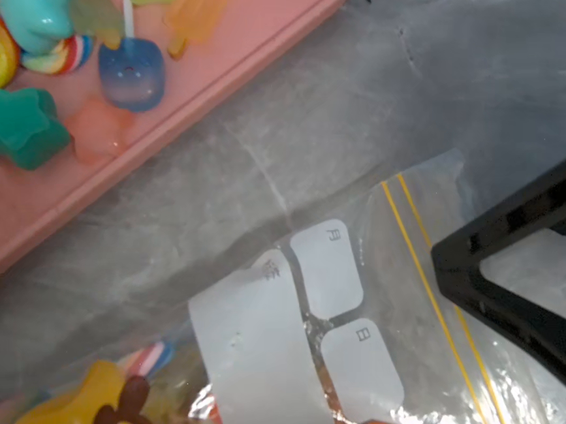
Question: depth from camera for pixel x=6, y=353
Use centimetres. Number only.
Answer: 14.7

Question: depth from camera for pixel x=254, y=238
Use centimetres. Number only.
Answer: 15.3

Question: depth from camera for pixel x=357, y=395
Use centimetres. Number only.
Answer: 11.9

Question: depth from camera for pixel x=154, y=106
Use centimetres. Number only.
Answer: 16.1

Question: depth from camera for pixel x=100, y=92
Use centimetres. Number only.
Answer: 16.2

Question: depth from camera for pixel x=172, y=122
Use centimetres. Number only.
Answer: 15.0

